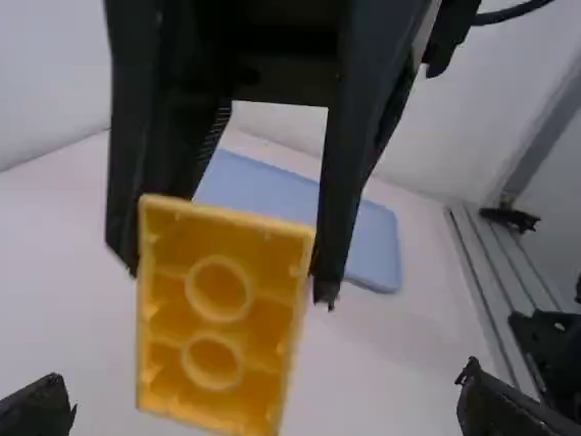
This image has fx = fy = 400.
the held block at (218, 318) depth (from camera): 79mm
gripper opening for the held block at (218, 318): 33mm
